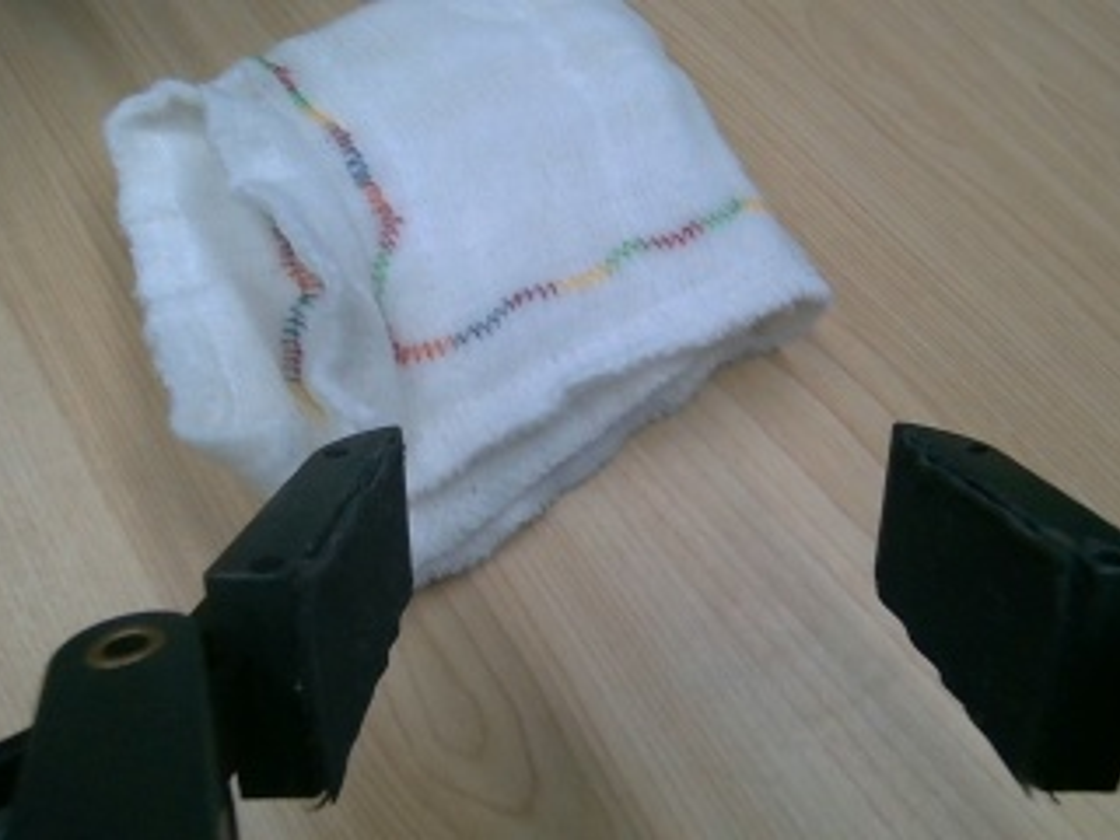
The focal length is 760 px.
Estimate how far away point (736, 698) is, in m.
0.159
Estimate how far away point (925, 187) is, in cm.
24.7
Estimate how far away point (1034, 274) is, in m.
0.237
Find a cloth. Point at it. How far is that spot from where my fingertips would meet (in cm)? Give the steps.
Where the fingertips would meet: at (639, 464), depth ≈ 11.2 cm
Cloth: at (463, 253), depth ≈ 17.5 cm
Forward = object depth - fingertip depth = 17.5 - 11.2 = 6.3 cm
Right of the fingertips ≈ -3.5 cm
Down from the fingertips ≈ -4.5 cm
Straight-line distance = √(forward² + right² + down²) = √(6.3² + (-3.5)² + (-4.5)²) = 8.5 cm
